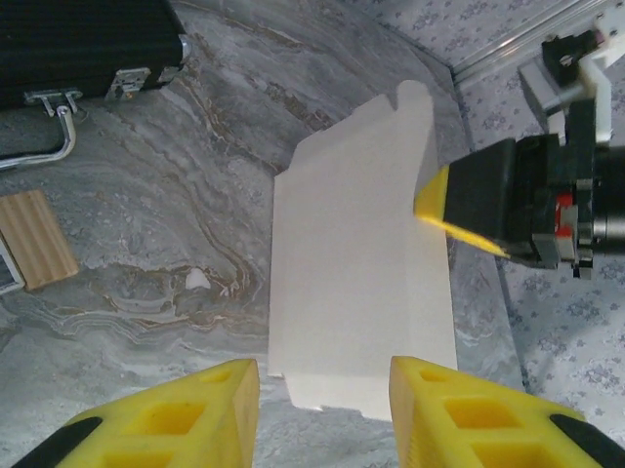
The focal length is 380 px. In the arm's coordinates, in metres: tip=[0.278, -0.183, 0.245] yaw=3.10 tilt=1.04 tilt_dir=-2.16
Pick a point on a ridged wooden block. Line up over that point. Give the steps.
Ridged wooden block: pixel (35, 241)
Going straight down, the gripper lands at: (93, 381)
Gap right in the picture ≈ -0.054 m
Gap up in the picture ≈ 0.084 m
Picture right, in the arm's axes = (cos(yaw), sin(yaw)) = (cos(3.10), sin(3.10)) = (-0.999, 0.042)
Picture up, in the arm's axes = (-sin(yaw), cos(yaw)) = (-0.042, -0.999)
Move = gap right · picture right + gap up · picture up = -0.054 · (-0.999, 0.042) + 0.084 · (-0.042, -0.999) = (0.050, -0.086) m
Goal = tip + move = (0.278, -0.183) + (0.050, -0.086) = (0.328, -0.269) m
Length of the move = √(0.050² + (-0.086)²) = 0.099 m
Already lined up (within 0.02 m)? 0.099 ≥ 0.02, so no
